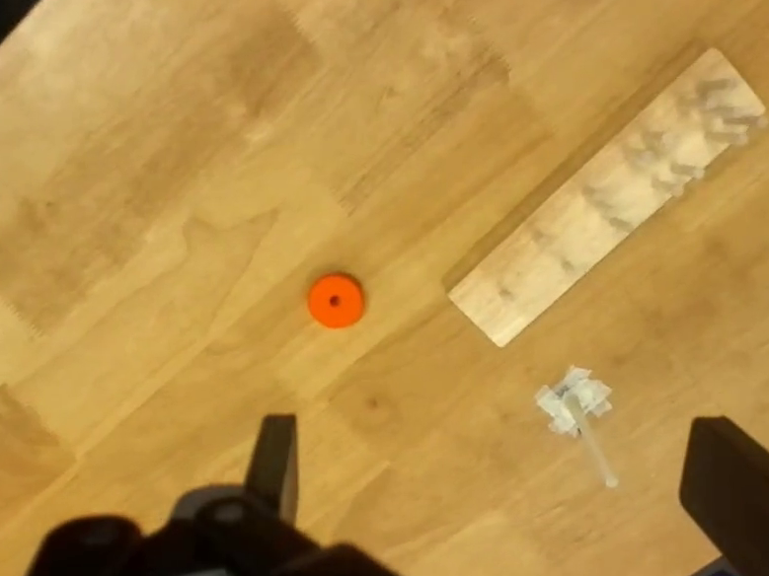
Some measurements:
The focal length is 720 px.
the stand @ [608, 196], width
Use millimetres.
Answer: 54 mm
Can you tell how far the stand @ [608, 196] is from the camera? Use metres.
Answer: 0.458 m
